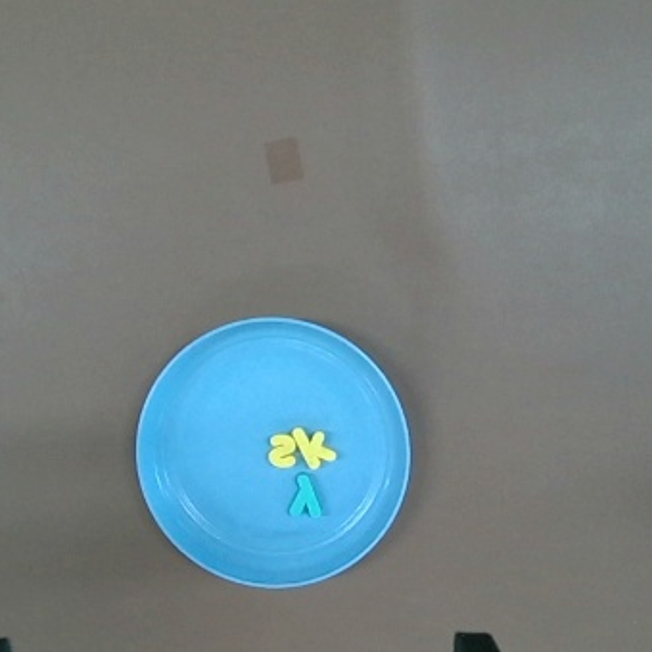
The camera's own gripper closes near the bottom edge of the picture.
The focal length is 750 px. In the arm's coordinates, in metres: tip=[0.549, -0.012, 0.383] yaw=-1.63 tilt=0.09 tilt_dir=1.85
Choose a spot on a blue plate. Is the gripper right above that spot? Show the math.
Blue plate: at (211, 522)
Going straight down, the gripper lands at: (315, 391)
Offset right in the picture ≈ -0.079 m
Offset up in the picture ≈ -0.099 m
Picture right, in the arm's axes = (cos(yaw), sin(yaw)) = (cos(-1.63), sin(-1.63)) = (-0.059, -0.998)
Picture up, in the arm's axes = (-sin(yaw), cos(yaw)) = (0.998, -0.059)
Move = offset right × picture right + offset up × picture up = -0.079 × (-0.059, -0.998) + (-0.099) × (0.998, -0.059) = (-0.094, 0.085) m
Goal = tip + move = (0.549, -0.012) + (-0.094, 0.085) = (0.455, 0.073) m
Length of the move = √((-0.094)² + 0.085²) = 0.127 m
Lined up (within 0.02 m)? 0.127 ≥ 0.02, so no
